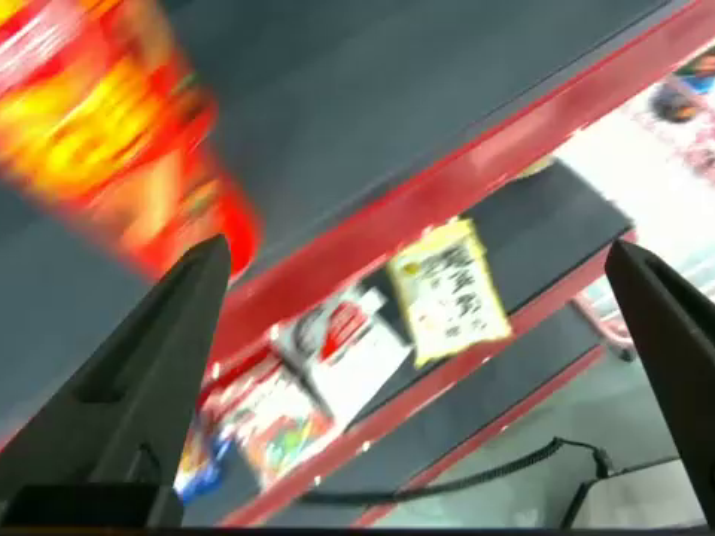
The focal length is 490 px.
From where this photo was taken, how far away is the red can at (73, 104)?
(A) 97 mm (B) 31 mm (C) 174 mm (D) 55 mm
(C)
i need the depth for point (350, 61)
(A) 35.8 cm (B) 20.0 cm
(A)
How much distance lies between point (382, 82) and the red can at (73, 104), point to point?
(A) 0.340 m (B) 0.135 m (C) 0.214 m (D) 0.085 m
(C)
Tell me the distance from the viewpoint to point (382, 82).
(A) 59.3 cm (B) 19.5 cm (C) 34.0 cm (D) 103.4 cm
(C)
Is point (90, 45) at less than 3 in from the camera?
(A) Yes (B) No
(B)
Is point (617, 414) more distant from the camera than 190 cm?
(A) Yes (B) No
(B)
